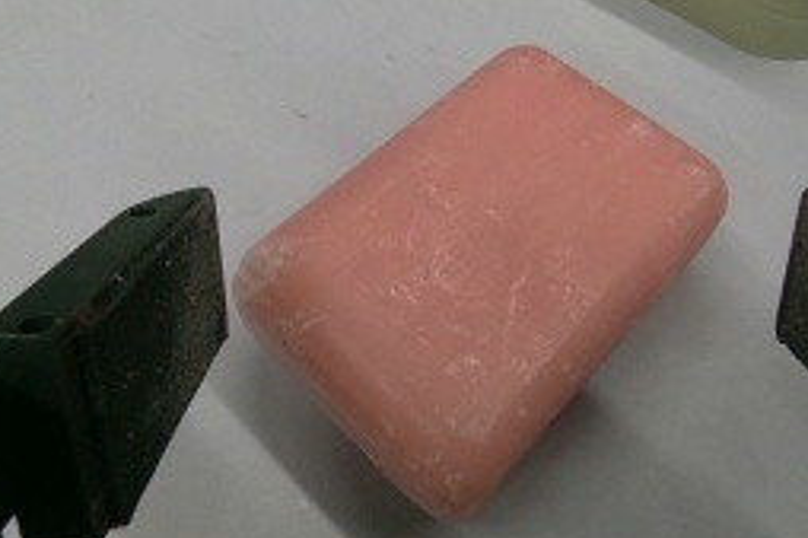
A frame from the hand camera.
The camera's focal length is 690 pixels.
Edge to edge, the pink rectangular soap bar spans two inches.
The maximum extent of the pink rectangular soap bar is roughly three inches.
